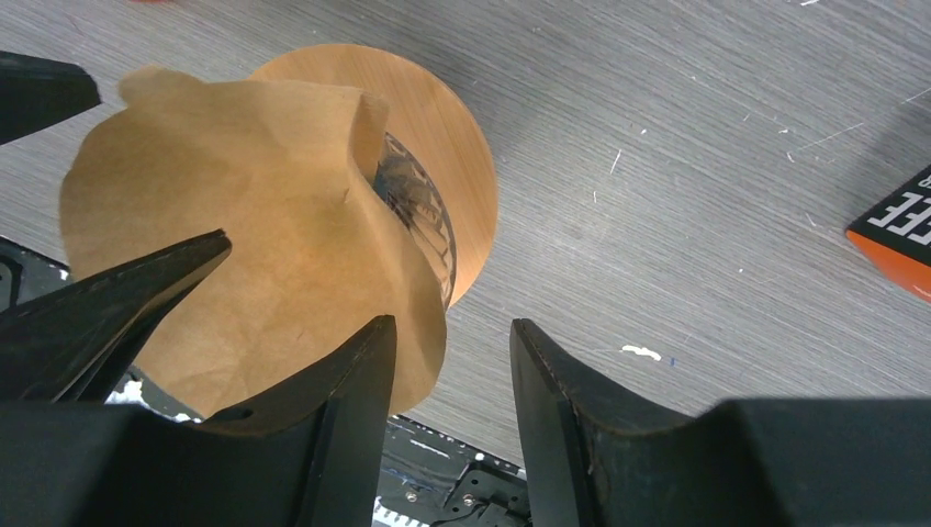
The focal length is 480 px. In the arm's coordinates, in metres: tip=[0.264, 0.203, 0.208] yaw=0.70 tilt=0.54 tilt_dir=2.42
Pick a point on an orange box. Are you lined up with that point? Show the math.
Orange box: pixel (890, 233)
Going straight down, the gripper lands at: (462, 272)
Offset right in the image ≈ 0.254 m
Offset up in the image ≈ -0.009 m, after correcting for the viewing angle (in raw pixels, the point is above the landing spot)
Image right, in the arm's axes = (cos(yaw), sin(yaw)) = (cos(0.70), sin(0.70)) = (0.765, 0.644)
Image up, in the arm's axes = (-sin(yaw), cos(yaw)) = (-0.644, 0.765)
Move = offset right × image right + offset up × image up = 0.254 × (0.765, 0.644) + (-0.009) × (-0.644, 0.765) = (0.200, 0.157) m
Goal = tip + move = (0.264, 0.203) + (0.200, 0.157) = (0.464, 0.360) m
Distance to move = √(0.200² + 0.157²) = 0.254 m
Lined up (within 0.02 m)? 0.254 ≥ 0.02, so no
